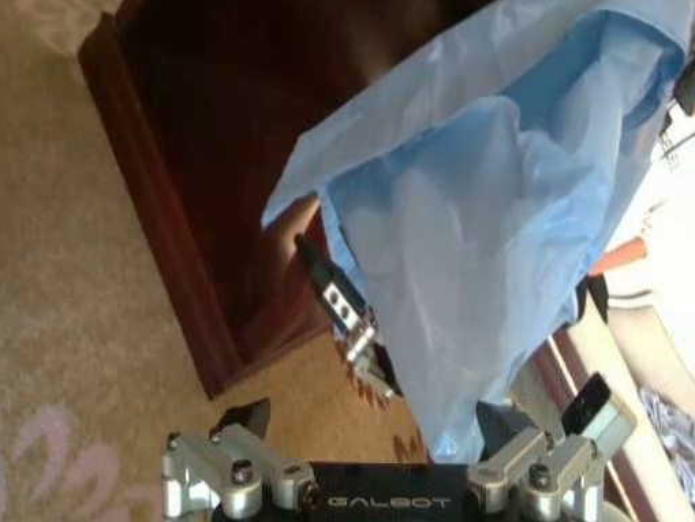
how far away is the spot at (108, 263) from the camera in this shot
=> 57.5 cm
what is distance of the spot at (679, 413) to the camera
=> 206.1 cm
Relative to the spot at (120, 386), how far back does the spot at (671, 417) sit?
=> 147.9 cm
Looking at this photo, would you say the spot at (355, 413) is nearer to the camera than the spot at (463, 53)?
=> no
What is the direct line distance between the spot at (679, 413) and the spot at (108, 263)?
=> 245.1 cm
